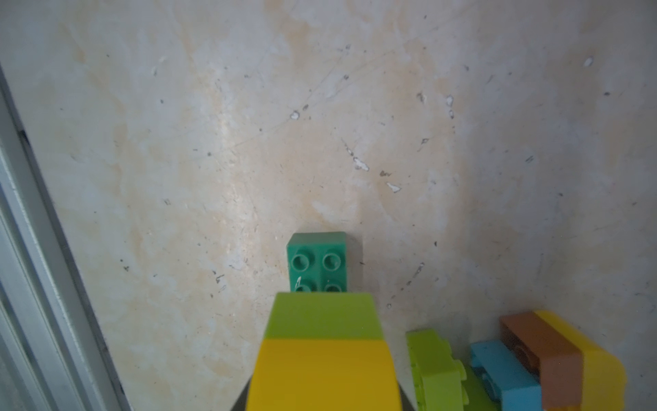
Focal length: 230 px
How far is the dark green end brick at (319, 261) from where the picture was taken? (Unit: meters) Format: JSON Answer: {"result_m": 0.122}
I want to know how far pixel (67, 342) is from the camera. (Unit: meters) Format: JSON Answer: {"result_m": 0.169}
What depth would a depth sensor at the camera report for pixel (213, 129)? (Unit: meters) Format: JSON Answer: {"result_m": 0.128}
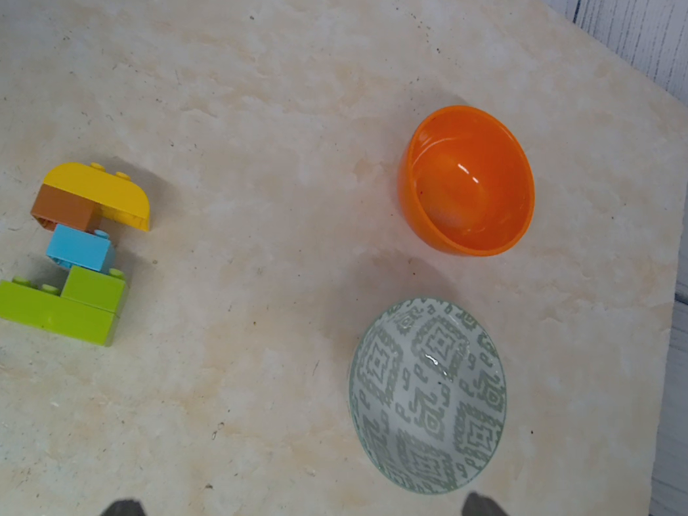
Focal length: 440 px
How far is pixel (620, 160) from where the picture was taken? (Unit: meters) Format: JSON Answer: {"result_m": 0.480}
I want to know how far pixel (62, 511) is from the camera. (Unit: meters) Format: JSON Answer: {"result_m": 0.250}
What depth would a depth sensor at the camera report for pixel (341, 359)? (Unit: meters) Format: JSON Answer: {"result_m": 0.329}
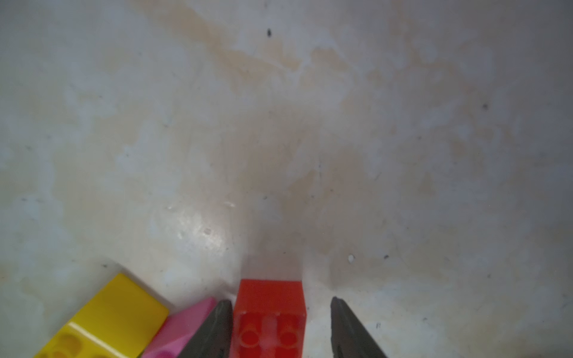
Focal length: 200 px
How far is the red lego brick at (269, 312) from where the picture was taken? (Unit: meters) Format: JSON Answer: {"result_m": 0.084}
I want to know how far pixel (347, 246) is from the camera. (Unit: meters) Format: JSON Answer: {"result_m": 0.098}
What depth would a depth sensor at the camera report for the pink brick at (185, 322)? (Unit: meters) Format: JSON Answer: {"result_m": 0.094}
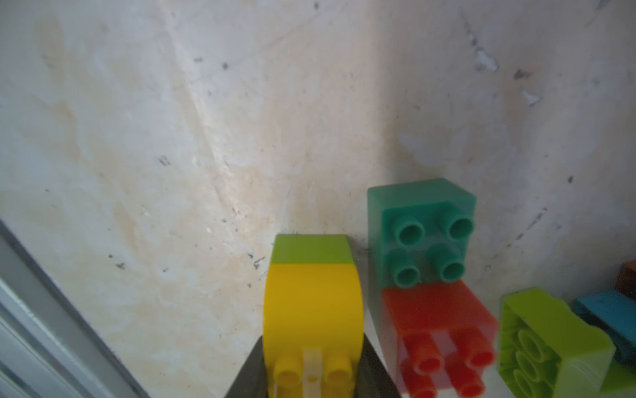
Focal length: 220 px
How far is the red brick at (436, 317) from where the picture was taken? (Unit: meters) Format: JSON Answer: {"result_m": 0.069}
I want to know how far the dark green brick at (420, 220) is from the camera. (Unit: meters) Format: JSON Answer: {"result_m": 0.069}
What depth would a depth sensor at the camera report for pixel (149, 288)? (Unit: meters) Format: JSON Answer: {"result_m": 0.099}
